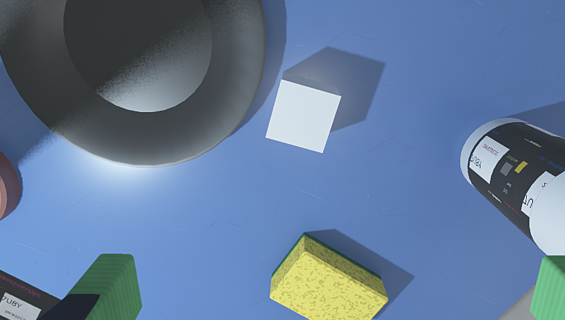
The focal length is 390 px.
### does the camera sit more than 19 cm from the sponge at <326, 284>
yes

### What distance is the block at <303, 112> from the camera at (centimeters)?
27.6 cm

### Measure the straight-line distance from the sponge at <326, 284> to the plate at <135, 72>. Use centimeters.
23.9 cm

